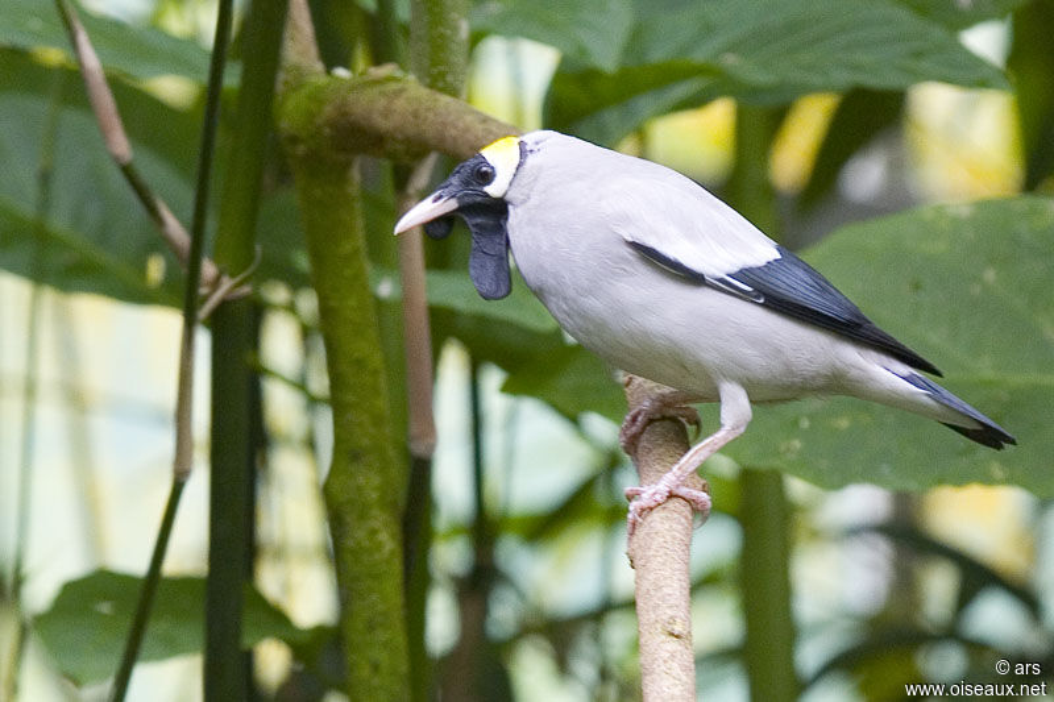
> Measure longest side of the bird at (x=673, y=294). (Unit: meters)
The actual length of the bird at (x=673, y=294) is close to 0.20 meters.
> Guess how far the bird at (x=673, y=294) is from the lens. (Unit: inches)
Relative to the camera, the bird at (x=673, y=294) sits at a depth of 24 inches.
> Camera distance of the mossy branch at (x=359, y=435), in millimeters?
In this image, the depth of the mossy branch at (x=359, y=435) is roughly 635 millimeters.
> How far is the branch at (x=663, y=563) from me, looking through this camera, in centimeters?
Measured from the camera, the branch at (x=663, y=563) is 53 centimeters away.
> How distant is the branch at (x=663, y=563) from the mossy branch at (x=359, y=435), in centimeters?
The distance of the mossy branch at (x=359, y=435) from the branch at (x=663, y=563) is about 14 centimeters.
